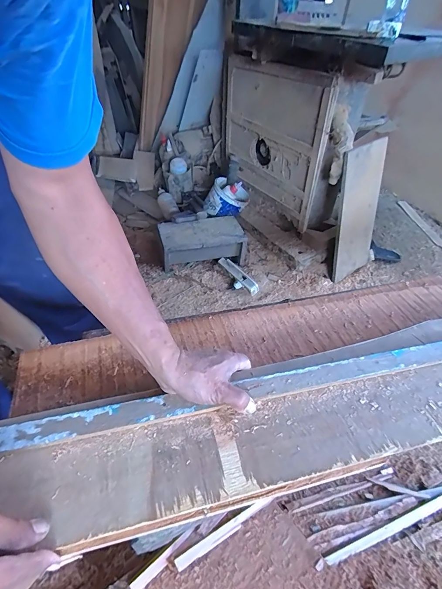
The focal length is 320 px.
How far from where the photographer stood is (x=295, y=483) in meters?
0.36

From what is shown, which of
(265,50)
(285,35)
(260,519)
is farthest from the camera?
(265,50)

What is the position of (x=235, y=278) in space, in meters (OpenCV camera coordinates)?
(0.063, -0.071, 1.381)

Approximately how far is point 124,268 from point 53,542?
280 millimetres

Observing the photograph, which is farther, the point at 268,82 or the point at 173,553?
the point at 268,82

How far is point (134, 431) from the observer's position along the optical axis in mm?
382

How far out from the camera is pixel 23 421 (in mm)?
376

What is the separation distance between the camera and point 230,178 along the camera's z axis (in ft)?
5.32

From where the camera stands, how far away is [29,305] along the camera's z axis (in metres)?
0.65

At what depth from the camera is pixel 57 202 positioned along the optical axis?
0.33 m

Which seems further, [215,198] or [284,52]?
[215,198]

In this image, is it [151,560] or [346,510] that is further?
[346,510]

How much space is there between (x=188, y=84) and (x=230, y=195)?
0.74 metres

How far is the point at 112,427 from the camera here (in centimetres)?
37.6

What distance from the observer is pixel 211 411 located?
0.40m

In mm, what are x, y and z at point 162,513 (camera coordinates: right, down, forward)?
(-60, 227, 331)

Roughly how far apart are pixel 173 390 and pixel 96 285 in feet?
0.51

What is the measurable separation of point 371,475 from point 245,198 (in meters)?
1.23

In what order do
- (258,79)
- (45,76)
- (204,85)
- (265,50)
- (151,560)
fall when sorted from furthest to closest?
(204,85), (258,79), (265,50), (151,560), (45,76)

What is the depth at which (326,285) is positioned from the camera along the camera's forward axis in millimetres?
1394

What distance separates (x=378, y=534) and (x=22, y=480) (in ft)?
2.57

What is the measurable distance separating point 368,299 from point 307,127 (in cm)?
84.7

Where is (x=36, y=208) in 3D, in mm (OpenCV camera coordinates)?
(-188, -88, 326)
